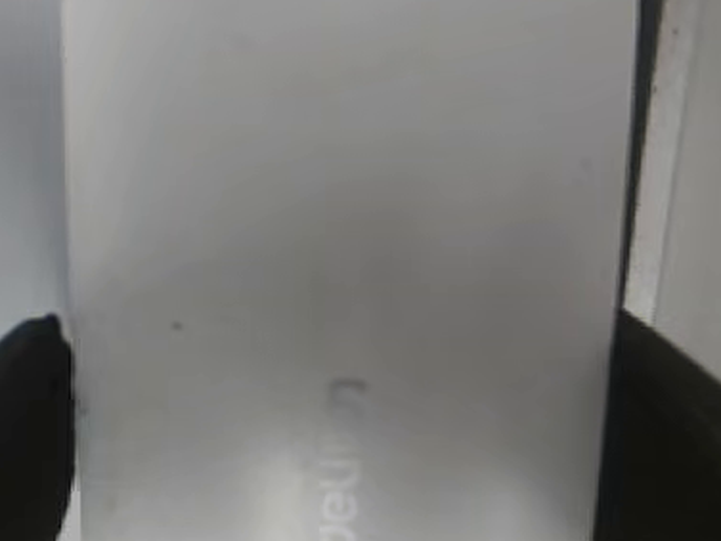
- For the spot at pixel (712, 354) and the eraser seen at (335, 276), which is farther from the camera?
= spot at pixel (712, 354)
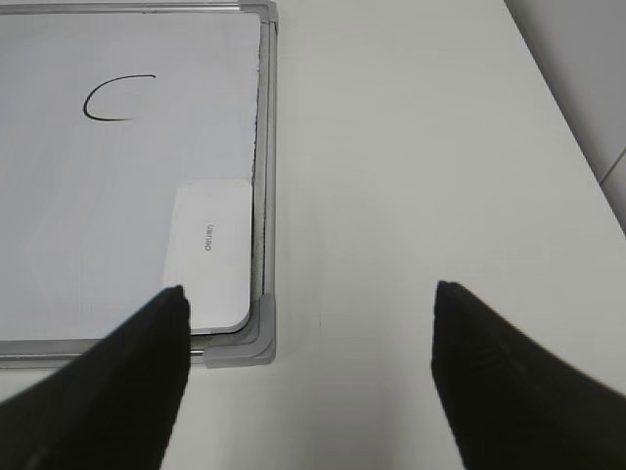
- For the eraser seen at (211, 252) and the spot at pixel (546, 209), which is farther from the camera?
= spot at pixel (546, 209)
